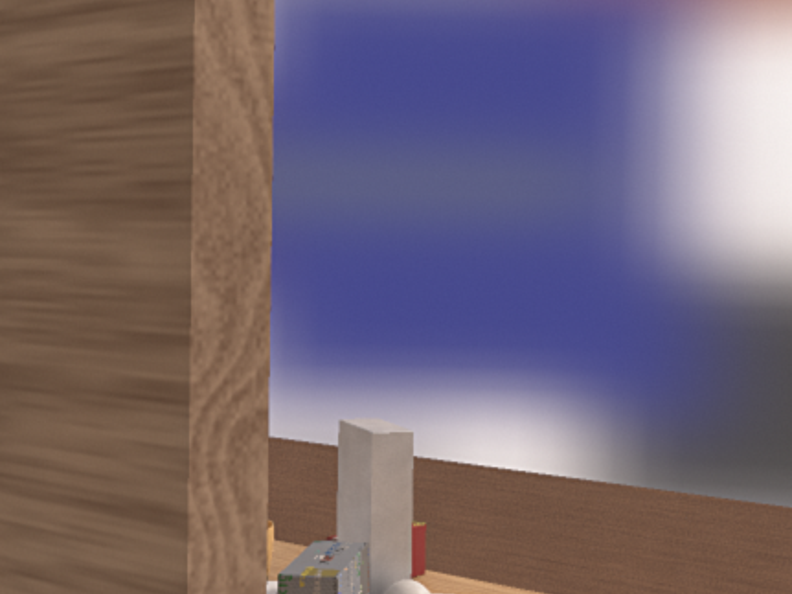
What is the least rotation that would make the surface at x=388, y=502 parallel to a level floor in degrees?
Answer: 90 deg.
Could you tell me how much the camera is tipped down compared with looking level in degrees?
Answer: 2 deg.
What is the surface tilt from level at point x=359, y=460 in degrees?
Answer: 90 deg.
